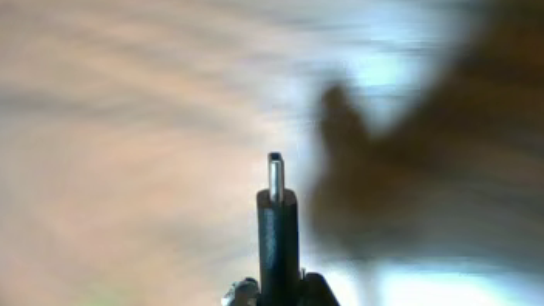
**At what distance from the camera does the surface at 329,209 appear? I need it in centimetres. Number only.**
10.2

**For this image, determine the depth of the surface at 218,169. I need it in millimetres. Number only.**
114

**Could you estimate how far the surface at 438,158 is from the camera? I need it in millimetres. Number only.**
85

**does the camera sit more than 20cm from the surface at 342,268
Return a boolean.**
false

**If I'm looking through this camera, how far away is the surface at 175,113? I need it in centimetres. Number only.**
11.3

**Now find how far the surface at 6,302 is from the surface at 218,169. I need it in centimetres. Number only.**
16.8

